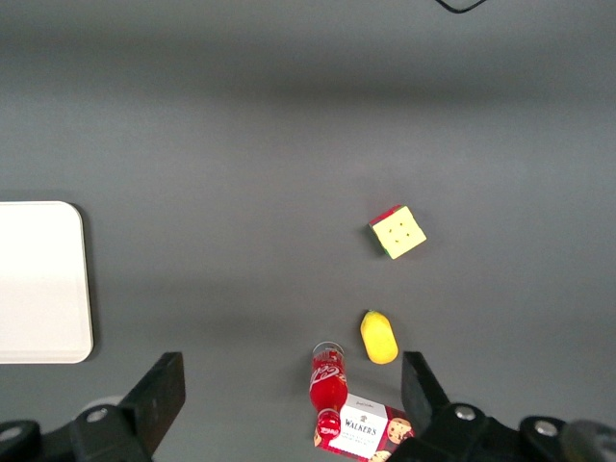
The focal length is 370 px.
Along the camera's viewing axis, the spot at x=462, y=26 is 55.0 centimetres out.
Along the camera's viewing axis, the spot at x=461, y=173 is 57.2 centimetres out.
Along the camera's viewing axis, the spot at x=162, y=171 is 57.6 centimetres out.
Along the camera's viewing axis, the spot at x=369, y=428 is 57.6 centimetres out.
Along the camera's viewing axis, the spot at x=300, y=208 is 58.0 centimetres out.
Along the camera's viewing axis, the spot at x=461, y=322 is 59.6 centimetres out.
